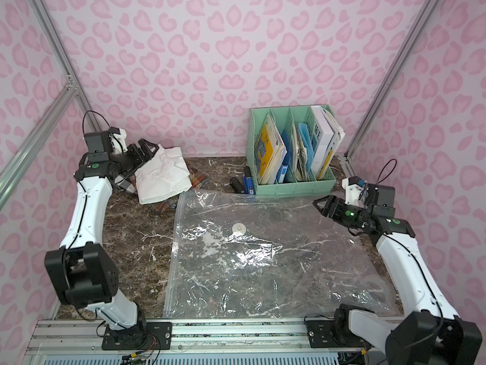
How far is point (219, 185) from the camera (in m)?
1.126
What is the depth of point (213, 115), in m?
1.104
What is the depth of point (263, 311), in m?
0.796
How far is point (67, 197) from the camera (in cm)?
95.8
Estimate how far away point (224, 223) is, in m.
1.004
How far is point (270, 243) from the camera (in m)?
0.901
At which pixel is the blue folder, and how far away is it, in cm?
(287, 139), 105.7 cm
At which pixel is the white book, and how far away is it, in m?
(327, 135), 0.946 m
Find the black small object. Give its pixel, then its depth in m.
(235, 185), 1.095 m
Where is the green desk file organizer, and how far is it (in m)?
(287, 148), 0.903 m
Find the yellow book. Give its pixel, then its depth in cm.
(270, 150), 96.6 cm
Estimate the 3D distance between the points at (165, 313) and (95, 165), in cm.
49.2
